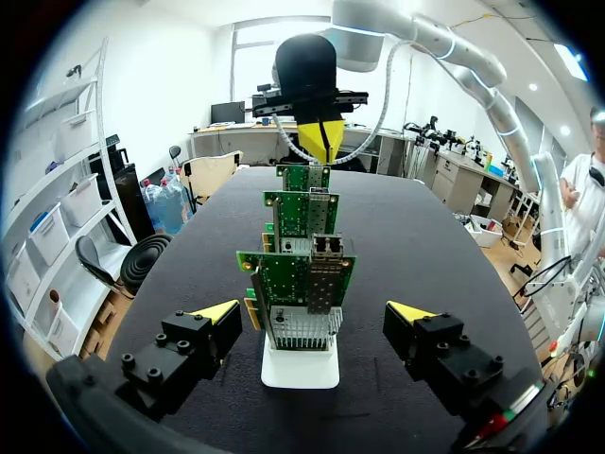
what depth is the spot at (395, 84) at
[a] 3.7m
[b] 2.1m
[b] 2.1m
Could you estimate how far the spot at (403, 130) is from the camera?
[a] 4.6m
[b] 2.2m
[b] 2.2m
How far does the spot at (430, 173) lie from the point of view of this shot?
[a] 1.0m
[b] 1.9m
[b] 1.9m
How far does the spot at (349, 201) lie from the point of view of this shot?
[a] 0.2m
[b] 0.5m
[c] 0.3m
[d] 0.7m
[b] 0.5m
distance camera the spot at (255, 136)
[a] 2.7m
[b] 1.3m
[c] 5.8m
[a] 2.7m
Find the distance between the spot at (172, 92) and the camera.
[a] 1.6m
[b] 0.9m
[a] 1.6m
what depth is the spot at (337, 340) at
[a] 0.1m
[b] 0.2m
[b] 0.2m
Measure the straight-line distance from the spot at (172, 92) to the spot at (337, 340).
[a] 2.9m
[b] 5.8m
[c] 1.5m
[a] 2.9m
